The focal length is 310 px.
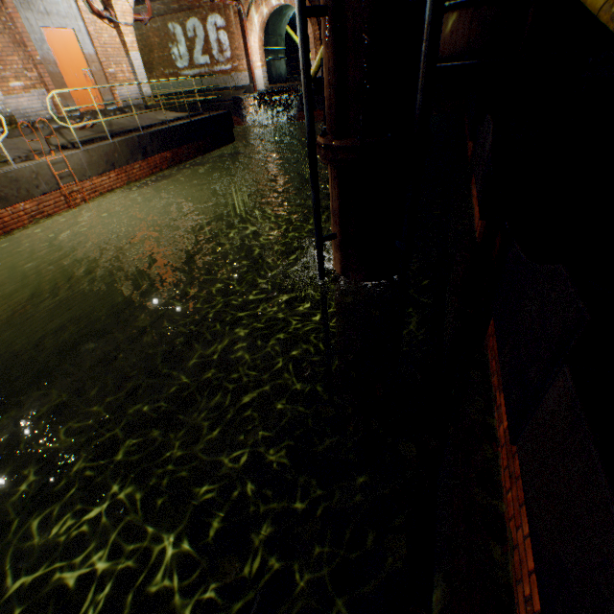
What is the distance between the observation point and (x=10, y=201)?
700 centimetres

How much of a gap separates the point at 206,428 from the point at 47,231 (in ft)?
21.1

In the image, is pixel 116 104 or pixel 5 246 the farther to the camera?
pixel 116 104

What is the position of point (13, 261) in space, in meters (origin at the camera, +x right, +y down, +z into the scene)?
(-6.95, -1.08, 7.28)

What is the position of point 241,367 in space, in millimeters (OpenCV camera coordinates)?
(-1871, 1735, 8742)

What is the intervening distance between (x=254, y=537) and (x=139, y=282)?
341 inches

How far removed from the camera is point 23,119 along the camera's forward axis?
881cm

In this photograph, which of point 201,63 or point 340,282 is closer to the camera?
point 340,282

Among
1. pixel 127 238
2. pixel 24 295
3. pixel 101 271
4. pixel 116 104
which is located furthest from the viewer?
pixel 116 104

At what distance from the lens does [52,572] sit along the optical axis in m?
5.38

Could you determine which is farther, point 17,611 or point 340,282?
point 17,611

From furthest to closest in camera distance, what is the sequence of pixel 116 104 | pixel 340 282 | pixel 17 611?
pixel 116 104 → pixel 17 611 → pixel 340 282

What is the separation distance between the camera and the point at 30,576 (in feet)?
17.6

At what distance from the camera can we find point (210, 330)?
9969mm

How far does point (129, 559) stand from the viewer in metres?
5.40

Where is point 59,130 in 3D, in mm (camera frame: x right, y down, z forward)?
(-7580, -5380, 9383)

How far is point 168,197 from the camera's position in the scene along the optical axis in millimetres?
11242

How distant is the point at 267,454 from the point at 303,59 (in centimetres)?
671

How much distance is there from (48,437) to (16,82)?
9626 mm

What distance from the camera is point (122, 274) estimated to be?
9758 millimetres

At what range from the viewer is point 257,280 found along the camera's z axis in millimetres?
12164

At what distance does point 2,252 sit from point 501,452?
9.96 metres

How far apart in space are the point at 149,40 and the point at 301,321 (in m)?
22.4
